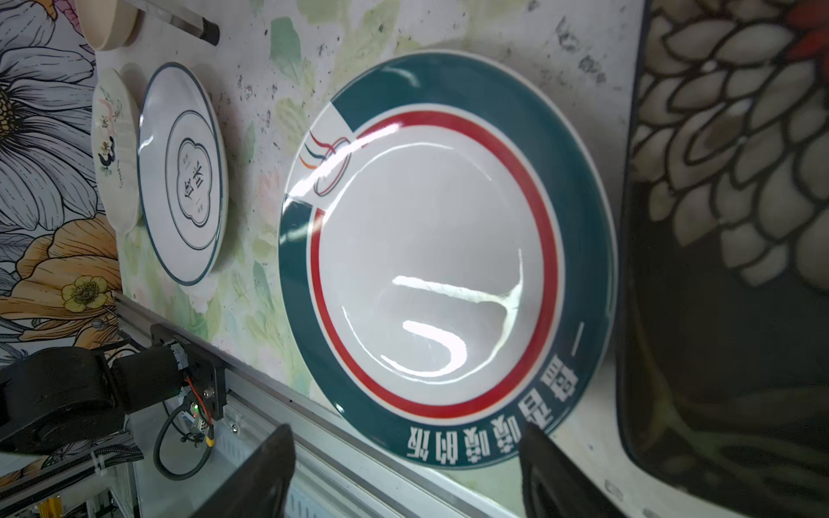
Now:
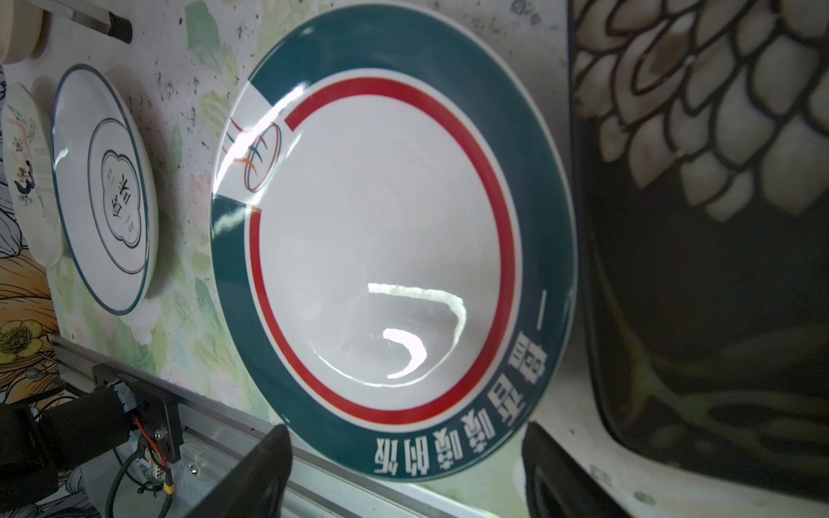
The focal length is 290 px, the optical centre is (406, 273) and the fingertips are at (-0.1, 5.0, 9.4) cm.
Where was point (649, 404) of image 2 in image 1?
[666, 435]
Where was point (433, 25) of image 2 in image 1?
[505, 79]
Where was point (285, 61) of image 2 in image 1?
[366, 88]
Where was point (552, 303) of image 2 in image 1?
[587, 335]
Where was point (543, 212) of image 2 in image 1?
[589, 255]
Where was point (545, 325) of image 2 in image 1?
[578, 352]
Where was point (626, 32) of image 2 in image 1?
[685, 110]
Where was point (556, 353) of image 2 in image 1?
[586, 378]
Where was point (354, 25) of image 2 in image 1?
[433, 68]
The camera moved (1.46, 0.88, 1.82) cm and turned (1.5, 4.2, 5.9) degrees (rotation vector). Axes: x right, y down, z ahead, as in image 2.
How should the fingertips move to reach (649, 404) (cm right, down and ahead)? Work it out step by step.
Match in image 1: (666, 435)
Lens distortion: small
Corrected for the turn = (666, 435) rotated by (-1.5, -4.2, -5.9) degrees = (648, 409)
Parallax in y = 409 − 404 = 5 px, too small to triangulate
Estimated depth ≈ 8.8 cm
Right of the camera ≈ 7.4 cm
Down from the camera ≈ 3.7 cm
From the fingertips = (right, down, depth) − fingertips = (7.4, 3.7, 8.8) − (-0.1, 5.0, 9.4) = (7.5, -1.3, -0.6) cm
Is that point where the fingertips would close? no
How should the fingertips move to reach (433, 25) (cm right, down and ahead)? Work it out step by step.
Match in image 1: (505, 79)
Lens distortion: small
Corrected for the turn = (505, 79) rotated by (-1.5, -4.2, -5.9) degrees = (461, 86)
Parallax in y = 86 − 25 = 61 px
Pixels from centre = 86 − 273 = -187 px
Depth = (focal length × move down − pixels from centre × move ahead) ÷ parallax = (290 × 0.88 − (-187) × 1.82) ÷ 61 = (255.2 − (-340.34)) ÷ 61 = 595.54 ÷ 61 = 9.8 cm
Right of the camera ≈ 0.9 cm
Down from the camera ≈ -7.8 cm
From the fingertips = (right, down, depth) − fingertips = (0.9, -7.8, 9.8) − (-0.1, 5.0, 9.4) = (1.0, -12.8, 0.4) cm
Is that point where the fingertips would close? no
